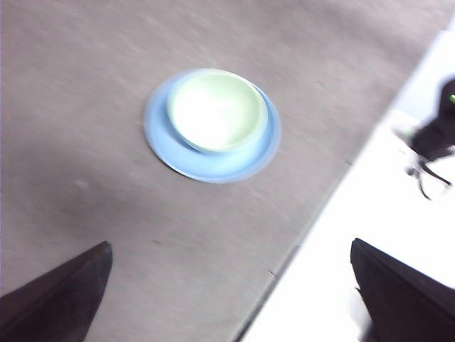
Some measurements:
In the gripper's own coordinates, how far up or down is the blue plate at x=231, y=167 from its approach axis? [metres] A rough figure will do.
0.09 down
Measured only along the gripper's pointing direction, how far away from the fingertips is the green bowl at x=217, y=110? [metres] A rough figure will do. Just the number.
0.43
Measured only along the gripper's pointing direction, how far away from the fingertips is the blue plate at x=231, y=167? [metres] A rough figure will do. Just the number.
0.36
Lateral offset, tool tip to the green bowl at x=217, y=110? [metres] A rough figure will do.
0.03 to the left
